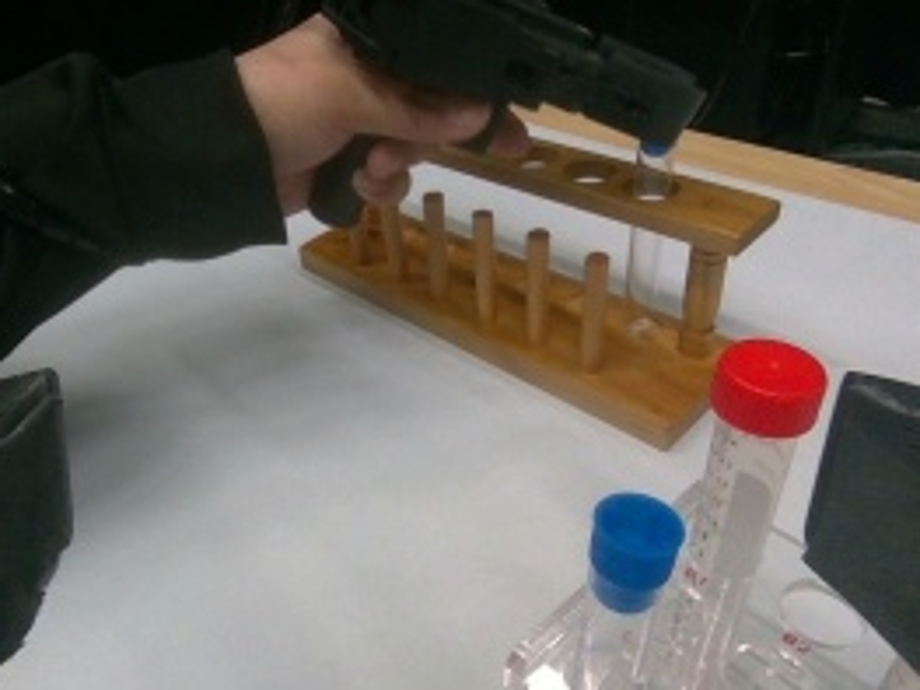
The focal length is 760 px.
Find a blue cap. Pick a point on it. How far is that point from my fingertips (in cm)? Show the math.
Where the fingertips would meet: at (419, 401), depth ~ 11.2 cm
Blue cap: at (634, 523), depth ~ 14.3 cm
Ahead = object depth - fingertip depth = 14.3 - 11.2 = 3.1 cm
Right of the fingertips ~ 4.3 cm
Down from the fingertips ~ 2.5 cm
Distance = sqrt(ahead**2 + right**2 + down**2) = sqrt(3.1**2 + 4.3**2 + 2.5**2) = 5.9 cm
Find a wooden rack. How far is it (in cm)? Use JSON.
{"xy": [613, 355], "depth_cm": 34.1}
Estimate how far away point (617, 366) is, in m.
0.34
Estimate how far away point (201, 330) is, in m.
0.42
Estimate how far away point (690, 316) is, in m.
0.32
